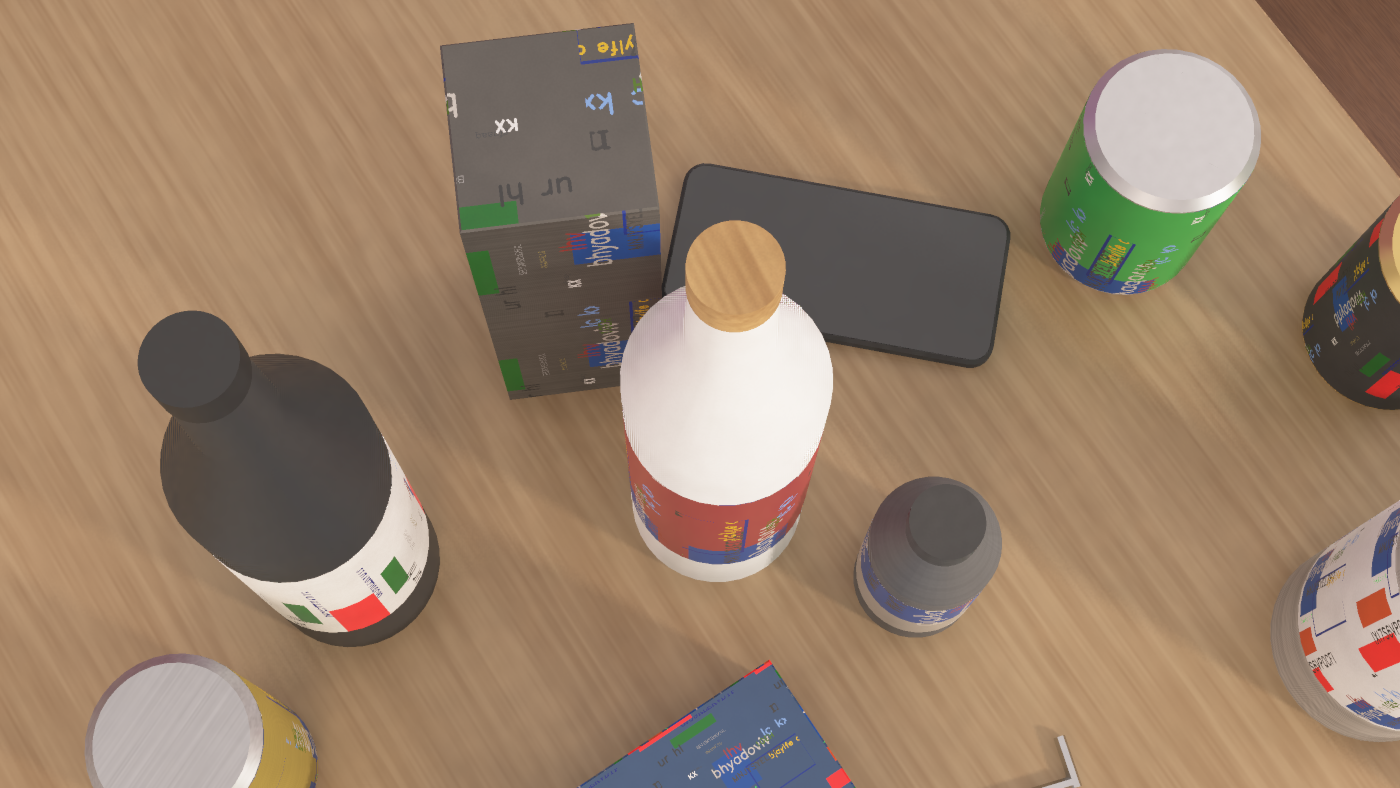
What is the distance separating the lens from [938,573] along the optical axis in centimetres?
76.1

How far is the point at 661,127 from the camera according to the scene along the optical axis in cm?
91.7

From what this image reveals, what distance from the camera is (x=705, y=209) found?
0.897 m

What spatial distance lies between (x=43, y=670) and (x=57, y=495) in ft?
0.257

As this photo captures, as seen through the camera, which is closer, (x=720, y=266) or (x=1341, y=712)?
(x=720, y=266)

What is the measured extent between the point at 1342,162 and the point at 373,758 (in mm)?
525

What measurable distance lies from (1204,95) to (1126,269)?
0.298 ft

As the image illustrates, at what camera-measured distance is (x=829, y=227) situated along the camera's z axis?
2.936 ft

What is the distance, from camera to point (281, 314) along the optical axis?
0.889 m

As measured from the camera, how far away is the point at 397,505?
28.74 inches

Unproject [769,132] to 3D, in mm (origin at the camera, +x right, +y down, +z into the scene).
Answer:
(33, -124, 917)

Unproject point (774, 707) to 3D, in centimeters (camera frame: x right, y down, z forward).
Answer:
(3.0, 12.8, 78.6)

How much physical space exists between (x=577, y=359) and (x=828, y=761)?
201 millimetres

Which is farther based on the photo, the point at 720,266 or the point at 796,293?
the point at 796,293

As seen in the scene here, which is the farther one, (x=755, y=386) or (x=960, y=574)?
(x=960, y=574)

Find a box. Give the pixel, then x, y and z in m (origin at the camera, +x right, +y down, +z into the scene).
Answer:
(555, 200), at (-0.051, -0.068, 0.680)

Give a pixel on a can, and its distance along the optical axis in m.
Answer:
(1148, 170), 0.794 m

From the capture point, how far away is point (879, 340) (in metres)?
0.880

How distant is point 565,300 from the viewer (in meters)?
0.759
